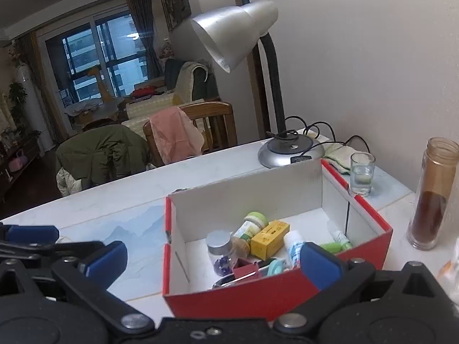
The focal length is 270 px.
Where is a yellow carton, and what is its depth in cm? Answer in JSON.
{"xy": [267, 242], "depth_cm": 39.5}
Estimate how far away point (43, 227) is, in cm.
20.1
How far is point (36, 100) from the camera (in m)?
3.893
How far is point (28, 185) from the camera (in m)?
3.127
